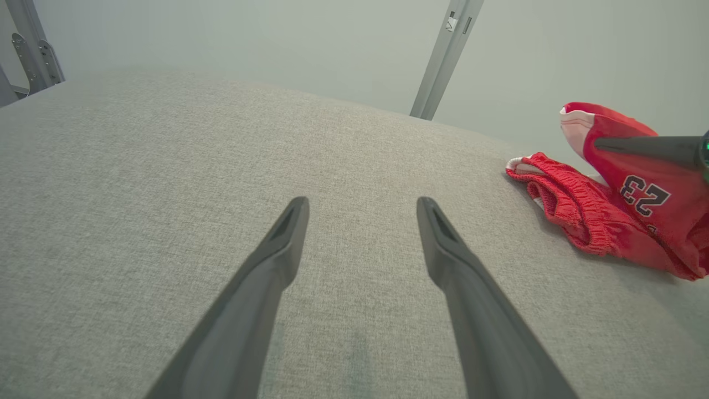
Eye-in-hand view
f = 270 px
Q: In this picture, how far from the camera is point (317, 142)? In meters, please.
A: roughly 0.291 m
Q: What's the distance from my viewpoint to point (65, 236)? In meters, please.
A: roughly 0.159 m
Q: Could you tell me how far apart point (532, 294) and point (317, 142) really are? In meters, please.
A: roughly 0.236 m
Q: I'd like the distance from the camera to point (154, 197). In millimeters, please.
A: roughly 194 mm
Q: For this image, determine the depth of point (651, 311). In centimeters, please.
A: roughly 21.6 cm
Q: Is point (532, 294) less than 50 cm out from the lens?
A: yes
